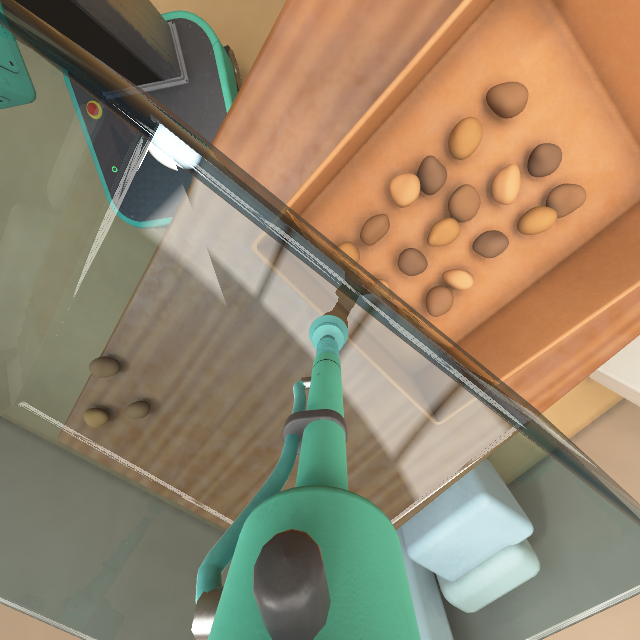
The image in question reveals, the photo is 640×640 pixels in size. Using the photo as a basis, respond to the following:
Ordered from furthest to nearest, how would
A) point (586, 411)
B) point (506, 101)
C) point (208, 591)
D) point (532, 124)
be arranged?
point (586, 411) → point (532, 124) → point (506, 101) → point (208, 591)

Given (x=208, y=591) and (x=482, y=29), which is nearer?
(x=208, y=591)

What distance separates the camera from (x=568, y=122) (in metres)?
0.45

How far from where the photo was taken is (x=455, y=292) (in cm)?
54.1

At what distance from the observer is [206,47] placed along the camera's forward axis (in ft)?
2.59

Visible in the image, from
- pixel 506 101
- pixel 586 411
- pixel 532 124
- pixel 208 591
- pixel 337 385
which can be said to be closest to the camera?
pixel 208 591

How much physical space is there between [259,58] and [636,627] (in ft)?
6.63

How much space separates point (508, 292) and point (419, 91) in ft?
1.27

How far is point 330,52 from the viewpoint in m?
0.43

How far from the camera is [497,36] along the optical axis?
41.4cm

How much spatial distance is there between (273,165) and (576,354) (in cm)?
72.3

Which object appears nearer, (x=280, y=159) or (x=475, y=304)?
(x=280, y=159)

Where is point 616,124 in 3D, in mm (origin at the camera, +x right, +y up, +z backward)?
(480, 317, -444)

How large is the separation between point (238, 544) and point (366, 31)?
62.2 cm

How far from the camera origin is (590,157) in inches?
18.12

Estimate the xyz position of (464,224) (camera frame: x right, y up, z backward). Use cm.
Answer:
(26.4, 17.4, -50.1)

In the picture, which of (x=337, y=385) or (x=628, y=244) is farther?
(x=628, y=244)

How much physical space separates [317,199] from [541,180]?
0.39 m

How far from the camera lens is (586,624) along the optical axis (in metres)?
1.07

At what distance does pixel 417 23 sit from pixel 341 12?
0.12 m

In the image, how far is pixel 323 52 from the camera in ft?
1.43

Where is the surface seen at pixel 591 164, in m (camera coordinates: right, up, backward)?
(0.458, 0.263, -0.463)

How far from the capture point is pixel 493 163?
1.535 feet
